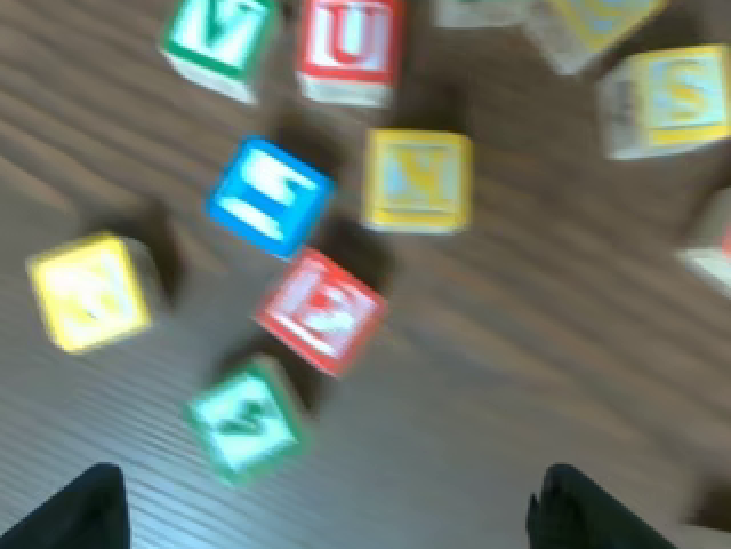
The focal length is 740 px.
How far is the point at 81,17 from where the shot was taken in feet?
0.87

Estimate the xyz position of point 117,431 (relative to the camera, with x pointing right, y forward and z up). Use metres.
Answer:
(-0.089, 0.262, -0.056)

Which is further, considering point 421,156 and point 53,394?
point 53,394

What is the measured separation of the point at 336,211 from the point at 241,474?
0.10 meters

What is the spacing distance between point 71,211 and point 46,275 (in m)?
0.04

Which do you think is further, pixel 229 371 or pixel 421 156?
pixel 229 371

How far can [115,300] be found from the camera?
233 mm

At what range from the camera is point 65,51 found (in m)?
0.26

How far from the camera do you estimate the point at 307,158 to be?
265 millimetres

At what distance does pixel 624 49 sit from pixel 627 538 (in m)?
0.23

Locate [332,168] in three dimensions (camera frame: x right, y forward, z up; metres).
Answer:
(-0.012, 0.265, 0.038)

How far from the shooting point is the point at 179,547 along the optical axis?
0.860 feet

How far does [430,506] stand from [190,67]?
17.1 cm

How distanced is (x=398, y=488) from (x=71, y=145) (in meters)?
0.17

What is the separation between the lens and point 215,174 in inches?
10.41

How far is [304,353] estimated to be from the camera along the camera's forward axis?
0.767 feet

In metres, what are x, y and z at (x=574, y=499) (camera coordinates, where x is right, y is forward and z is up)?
(0.023, 0.084, -0.025)

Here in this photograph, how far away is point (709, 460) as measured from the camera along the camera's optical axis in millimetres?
267

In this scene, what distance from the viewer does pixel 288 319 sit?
23.4 centimetres

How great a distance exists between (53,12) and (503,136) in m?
0.17

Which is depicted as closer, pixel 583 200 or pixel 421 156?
pixel 421 156
